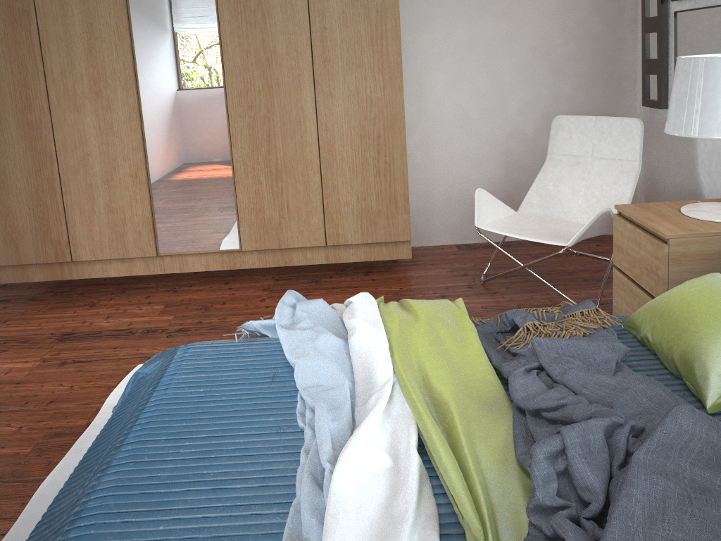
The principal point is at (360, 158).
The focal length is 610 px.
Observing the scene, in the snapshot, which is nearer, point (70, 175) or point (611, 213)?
point (611, 213)

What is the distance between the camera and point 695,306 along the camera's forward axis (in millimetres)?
1625

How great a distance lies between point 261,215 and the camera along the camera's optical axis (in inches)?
124

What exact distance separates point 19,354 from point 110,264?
65cm

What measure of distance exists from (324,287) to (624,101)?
208cm

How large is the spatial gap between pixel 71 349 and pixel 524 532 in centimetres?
227

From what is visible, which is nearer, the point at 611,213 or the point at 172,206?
the point at 611,213

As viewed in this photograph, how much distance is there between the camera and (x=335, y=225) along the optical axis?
316cm

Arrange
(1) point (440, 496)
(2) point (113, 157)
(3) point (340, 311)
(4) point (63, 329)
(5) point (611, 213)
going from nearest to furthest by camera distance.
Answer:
(1) point (440, 496) < (3) point (340, 311) < (5) point (611, 213) < (4) point (63, 329) < (2) point (113, 157)

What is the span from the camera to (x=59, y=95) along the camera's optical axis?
120 inches

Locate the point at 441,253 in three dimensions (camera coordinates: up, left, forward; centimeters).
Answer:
(-56, -48, 364)

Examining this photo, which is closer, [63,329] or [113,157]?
[63,329]

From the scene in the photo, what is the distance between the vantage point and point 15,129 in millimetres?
3067

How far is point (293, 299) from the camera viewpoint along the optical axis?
2026mm

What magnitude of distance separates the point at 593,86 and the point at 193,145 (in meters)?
2.32

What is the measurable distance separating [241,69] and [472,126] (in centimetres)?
143

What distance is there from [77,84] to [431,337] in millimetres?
2234

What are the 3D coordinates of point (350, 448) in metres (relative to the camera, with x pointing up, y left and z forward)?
(-0.59, 0.02, 1.24)

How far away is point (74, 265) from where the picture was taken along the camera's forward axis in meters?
3.22

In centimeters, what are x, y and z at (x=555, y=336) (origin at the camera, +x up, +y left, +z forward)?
(-48, -53, 167)

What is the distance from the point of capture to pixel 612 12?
3.57m

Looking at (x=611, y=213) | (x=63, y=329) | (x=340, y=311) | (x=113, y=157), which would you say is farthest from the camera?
(x=113, y=157)

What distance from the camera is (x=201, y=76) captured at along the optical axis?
120 inches
